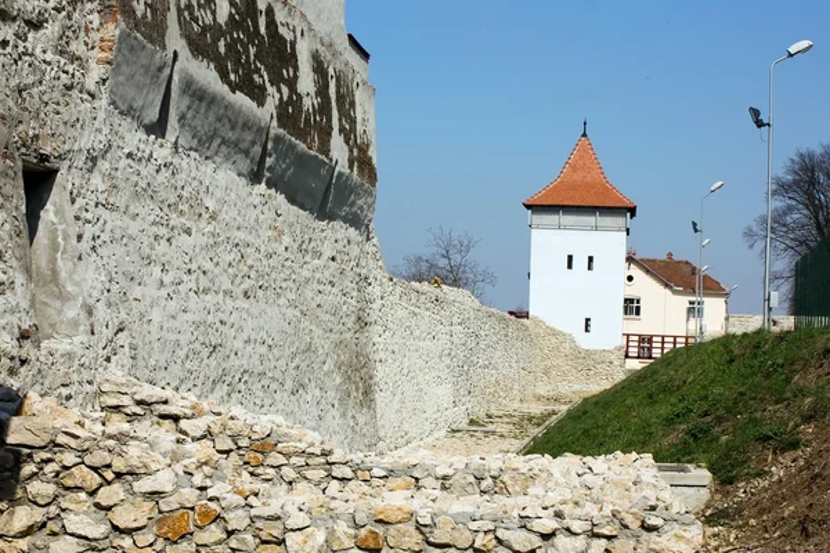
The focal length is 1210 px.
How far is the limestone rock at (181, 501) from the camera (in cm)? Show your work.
Edge pixels: (158, 503), (198, 495)
Real size ≈ 24.6 cm
Size in the image = sqrt((198 - 158)^2 + (503 - 495)^2) = 41 px
Depth = focal length * real size / size in the image = 1210 * 24.6 / 41 = 726.0 cm
